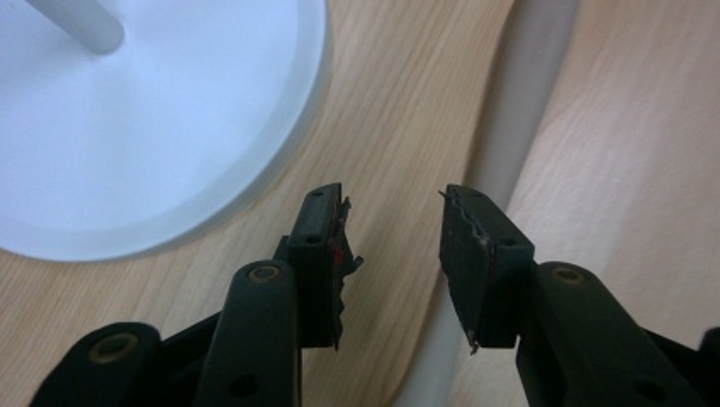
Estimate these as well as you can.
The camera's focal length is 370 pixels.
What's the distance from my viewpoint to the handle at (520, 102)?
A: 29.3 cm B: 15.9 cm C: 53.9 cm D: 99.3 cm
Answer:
B
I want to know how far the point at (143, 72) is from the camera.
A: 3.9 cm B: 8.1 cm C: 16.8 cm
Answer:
C
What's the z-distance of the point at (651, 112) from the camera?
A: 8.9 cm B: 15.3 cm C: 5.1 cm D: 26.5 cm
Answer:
B
